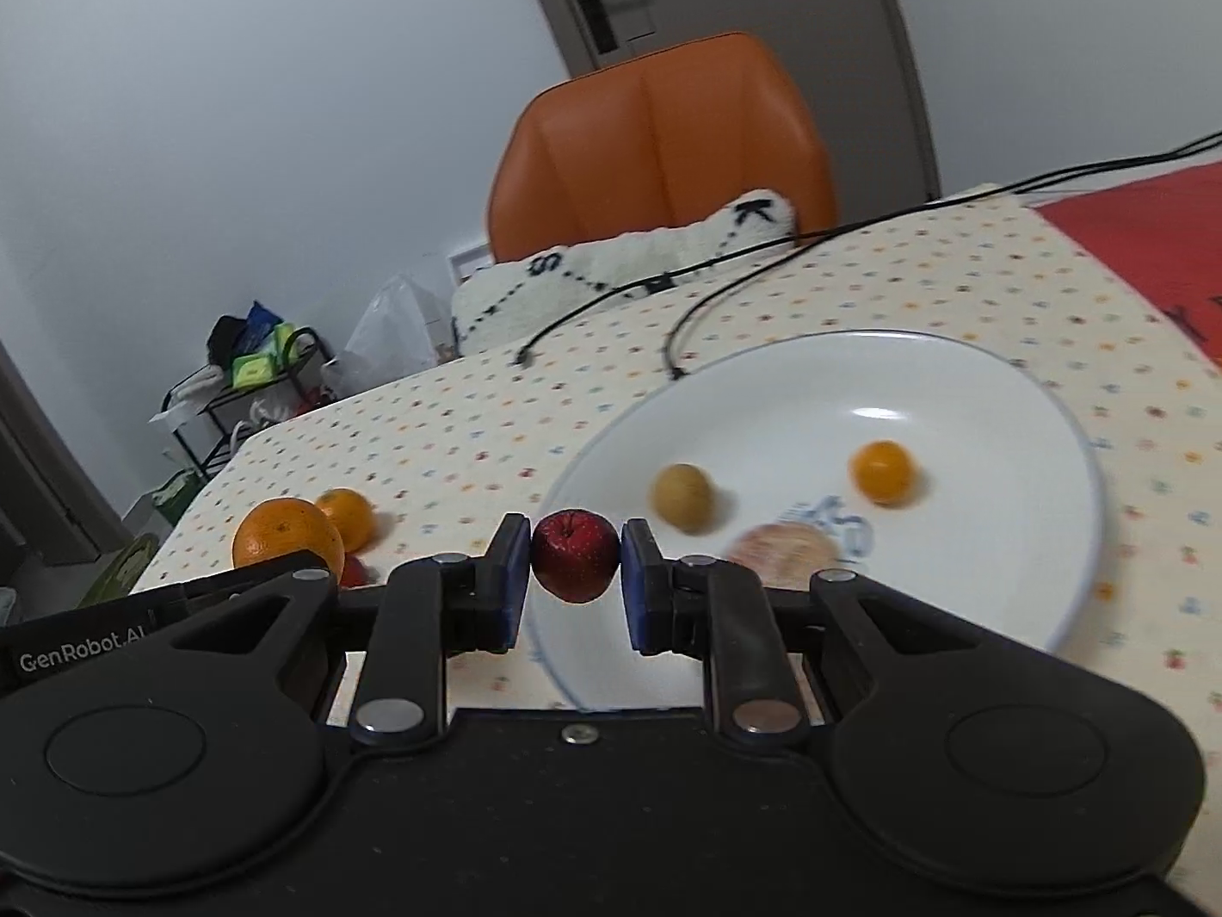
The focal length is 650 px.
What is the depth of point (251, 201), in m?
1.679
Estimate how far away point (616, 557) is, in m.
0.127
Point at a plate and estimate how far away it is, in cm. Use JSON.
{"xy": [984, 376], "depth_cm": 21.7}
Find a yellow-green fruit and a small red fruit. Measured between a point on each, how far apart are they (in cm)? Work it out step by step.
Yellow-green fruit: pixel (682, 495), depth: about 24.7 cm
Small red fruit: pixel (576, 554), depth: about 12.4 cm
Offset in the image plane: about 4.2 cm
Depth offset = 24.7 - 12.4 = 12.3 cm
Total distance = sqrt(offset in the image plane^2 + depth offset^2) = sqrt(4.2^2 + 12.3^2) = 13.0 cm
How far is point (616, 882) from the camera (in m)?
0.037
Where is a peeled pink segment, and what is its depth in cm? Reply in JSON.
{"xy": [783, 554], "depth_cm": 20.6}
